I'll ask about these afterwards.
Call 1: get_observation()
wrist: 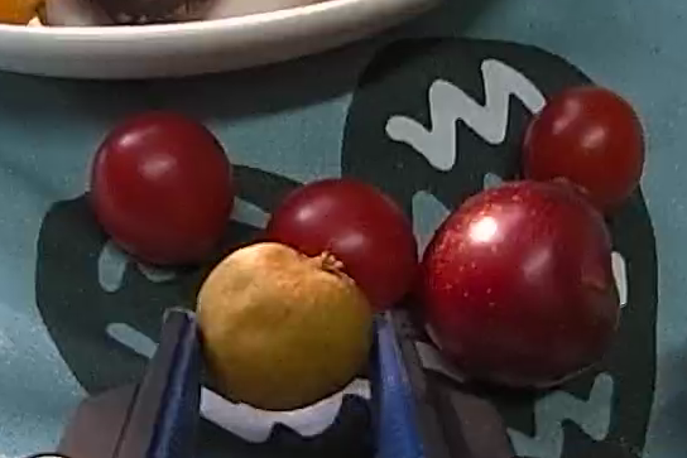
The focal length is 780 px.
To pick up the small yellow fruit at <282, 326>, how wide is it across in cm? 3 centimeters
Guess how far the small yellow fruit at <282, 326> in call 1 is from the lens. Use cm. 11 centimeters
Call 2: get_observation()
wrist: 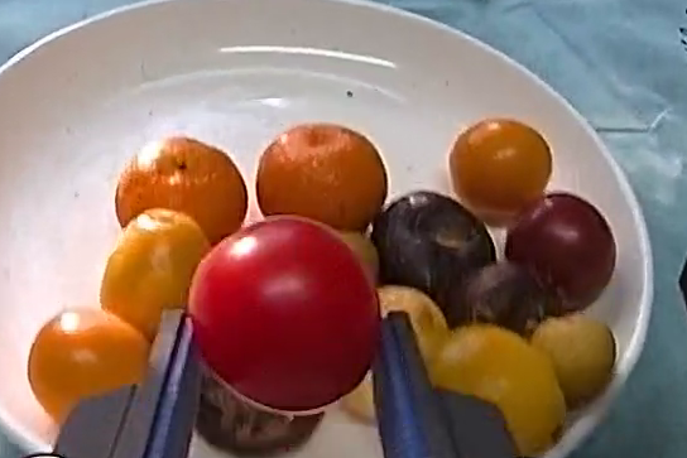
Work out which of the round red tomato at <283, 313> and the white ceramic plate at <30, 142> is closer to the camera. the round red tomato
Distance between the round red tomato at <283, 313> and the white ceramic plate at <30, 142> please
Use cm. 21 centimeters
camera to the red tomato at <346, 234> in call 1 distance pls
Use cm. 14 centimeters
